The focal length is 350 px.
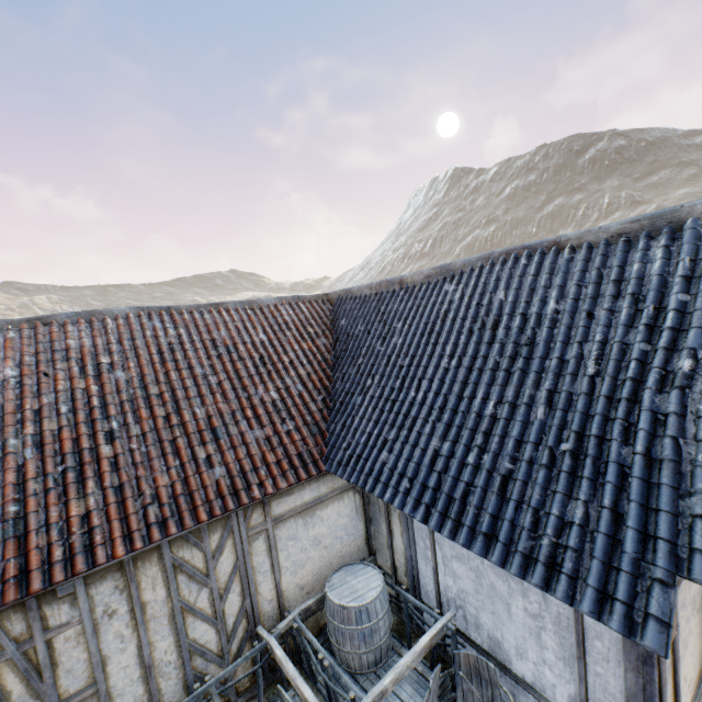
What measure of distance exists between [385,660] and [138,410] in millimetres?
5365

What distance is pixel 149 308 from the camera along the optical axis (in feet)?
22.5

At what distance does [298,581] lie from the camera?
5.66 meters

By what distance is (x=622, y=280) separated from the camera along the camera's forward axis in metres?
3.82

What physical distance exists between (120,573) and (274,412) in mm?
2908

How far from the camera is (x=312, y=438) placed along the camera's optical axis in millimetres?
6098

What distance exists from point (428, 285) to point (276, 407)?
138 inches

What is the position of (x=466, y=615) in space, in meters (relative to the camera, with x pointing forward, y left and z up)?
(4.95, -1.63, -3.74)

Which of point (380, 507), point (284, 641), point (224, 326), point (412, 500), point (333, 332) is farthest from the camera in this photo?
point (333, 332)

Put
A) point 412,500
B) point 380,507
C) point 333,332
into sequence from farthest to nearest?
point 333,332, point 380,507, point 412,500

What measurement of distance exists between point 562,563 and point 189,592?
456 cm

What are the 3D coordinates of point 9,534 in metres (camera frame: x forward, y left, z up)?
(3.90, 3.79, -2.04)

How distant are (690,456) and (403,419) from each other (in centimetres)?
303

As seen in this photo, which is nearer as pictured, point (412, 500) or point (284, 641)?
point (412, 500)

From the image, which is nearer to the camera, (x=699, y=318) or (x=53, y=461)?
(x=699, y=318)

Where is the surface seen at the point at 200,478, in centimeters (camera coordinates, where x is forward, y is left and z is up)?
(501, 215, -182)

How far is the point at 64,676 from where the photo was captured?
156 inches

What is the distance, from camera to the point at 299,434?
19.9ft

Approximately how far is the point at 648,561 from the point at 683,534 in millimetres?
305

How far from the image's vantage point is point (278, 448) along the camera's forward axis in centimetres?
570

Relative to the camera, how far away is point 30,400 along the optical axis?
16.3ft

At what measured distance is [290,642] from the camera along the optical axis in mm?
5578

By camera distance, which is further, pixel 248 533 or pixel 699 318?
pixel 248 533
